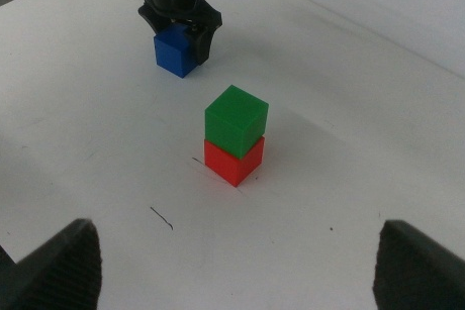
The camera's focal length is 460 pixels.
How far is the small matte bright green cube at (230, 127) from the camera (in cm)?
52.1
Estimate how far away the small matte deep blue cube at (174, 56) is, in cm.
64.0
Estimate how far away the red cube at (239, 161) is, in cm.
56.7
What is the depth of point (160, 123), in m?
0.606
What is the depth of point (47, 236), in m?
0.497
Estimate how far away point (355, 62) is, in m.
0.694
